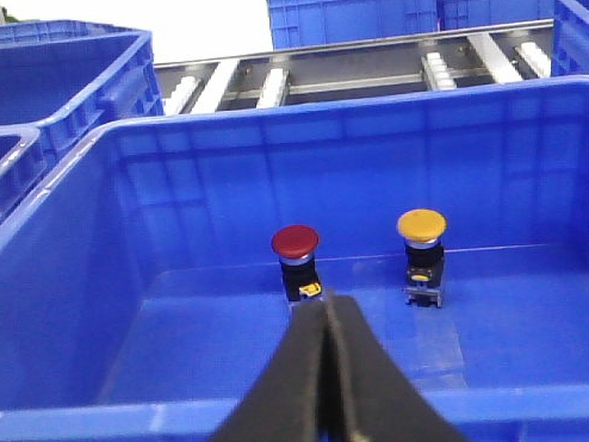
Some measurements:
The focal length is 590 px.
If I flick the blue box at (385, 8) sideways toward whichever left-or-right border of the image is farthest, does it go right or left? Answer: left
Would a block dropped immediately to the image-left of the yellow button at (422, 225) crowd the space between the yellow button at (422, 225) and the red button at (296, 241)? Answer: yes
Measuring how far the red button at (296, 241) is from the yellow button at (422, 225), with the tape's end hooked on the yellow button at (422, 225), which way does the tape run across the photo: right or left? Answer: left
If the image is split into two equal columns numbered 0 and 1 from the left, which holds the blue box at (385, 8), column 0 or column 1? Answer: column 1
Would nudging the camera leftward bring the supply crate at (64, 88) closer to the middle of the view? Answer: yes
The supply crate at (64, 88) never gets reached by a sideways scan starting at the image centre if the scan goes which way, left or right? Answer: right
